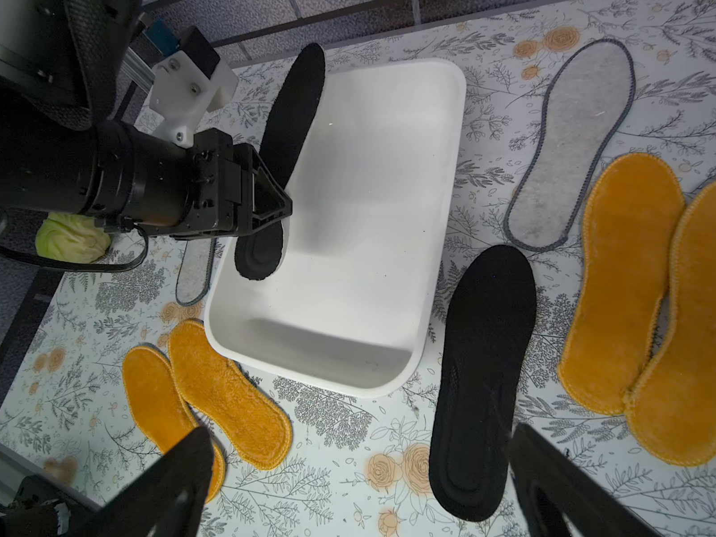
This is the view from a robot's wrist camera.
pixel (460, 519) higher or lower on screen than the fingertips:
Lower.
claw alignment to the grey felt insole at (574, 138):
235 mm to the right, 62 mm up.
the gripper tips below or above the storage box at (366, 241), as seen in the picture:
Below.
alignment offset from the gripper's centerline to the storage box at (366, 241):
10 mm to the right, 49 mm down.
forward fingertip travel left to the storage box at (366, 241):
286 mm.
